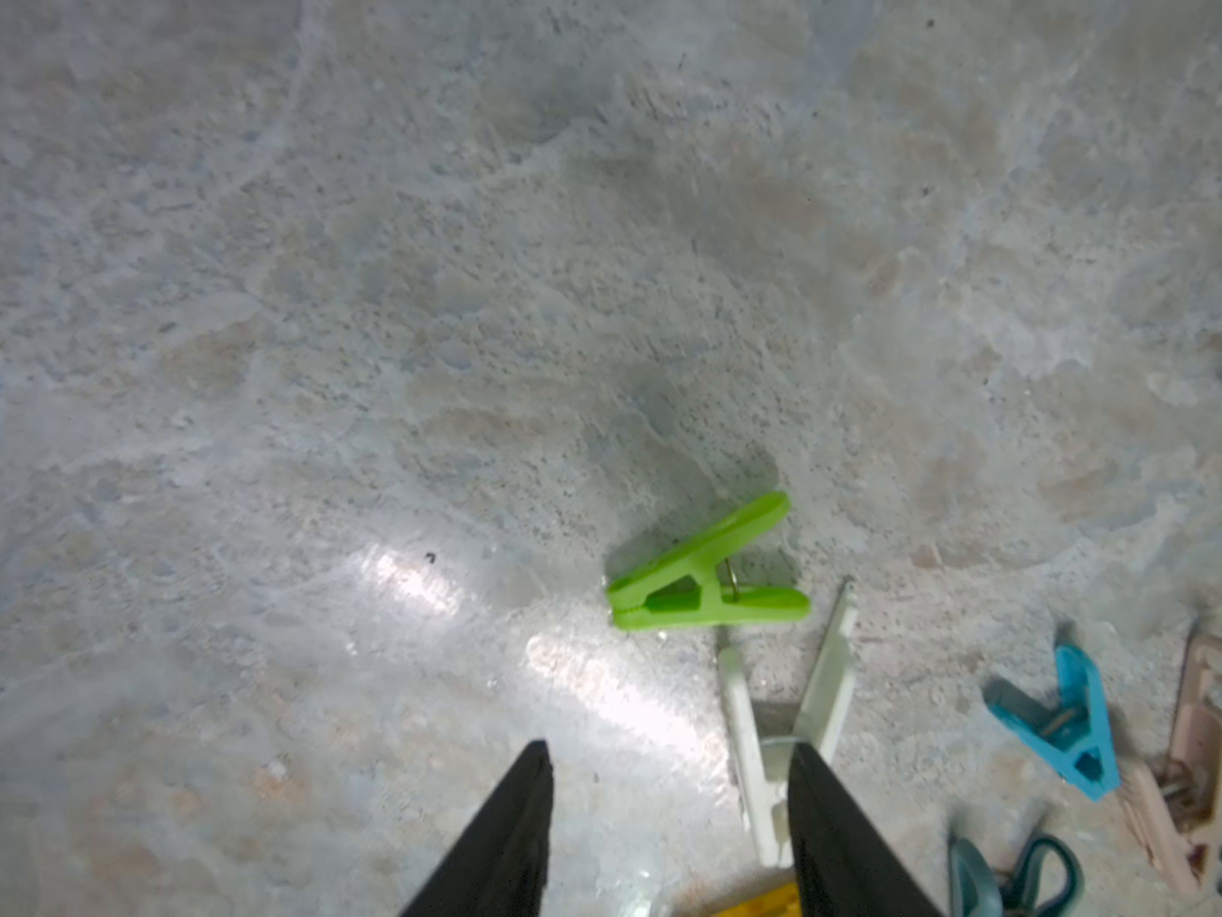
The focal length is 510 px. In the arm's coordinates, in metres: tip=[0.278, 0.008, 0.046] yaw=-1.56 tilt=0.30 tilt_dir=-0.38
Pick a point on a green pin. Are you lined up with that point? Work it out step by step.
Green pin: pixel (698, 572)
Going straight down, the gripper lands at: (651, 644)
Error right in the picture: about 0.011 m
Error up in the picture: about 0.022 m
Picture right, in the arm's axes = (cos(yaw), sin(yaw)) = (cos(-1.56), sin(-1.56)) = (0.011, -1.000)
Picture up, in the arm's axes = (-sin(yaw), cos(yaw)) = (1.000, 0.011)
Move = error right * picture right + error up * picture up = 0.011 * (0.011, -1.000) + 0.022 * (1.000, 0.011) = (0.022, -0.011) m
Goal = tip + move = (0.278, 0.008) + (0.022, -0.011) = (0.300, -0.003) m
Length of the move = sqrt(0.022^2 + (-0.011)^2) = 0.025 m
Lined up (within 0.02 m)? 0.025 >= 0.02, so no
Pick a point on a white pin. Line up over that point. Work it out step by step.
White pin: pixel (828, 690)
Going straight down, the gripper lands at: (651, 644)
Error right in the picture: about 0.045 m
Error up in the picture: about -0.010 m
Picture right, in the arm's axes = (cos(yaw), sin(yaw)) = (cos(-1.56), sin(-1.56)) = (0.011, -1.000)
Picture up, in the arm's axes = (-sin(yaw), cos(yaw)) = (1.000, 0.011)
Move = error right * picture right + error up * picture up = 0.045 * (0.011, -1.000) + (-0.010) * (1.000, 0.011) = (-0.010, -0.045) m
Goal = tip + move = (0.278, 0.008) + (-0.010, -0.045) = (0.268, -0.037) m
Length of the move = sqrt((-0.010)^2 + (-0.045)^2) = 0.046 m
Lined up before the move (within 0.02 m)? 0.046 >= 0.02, so no
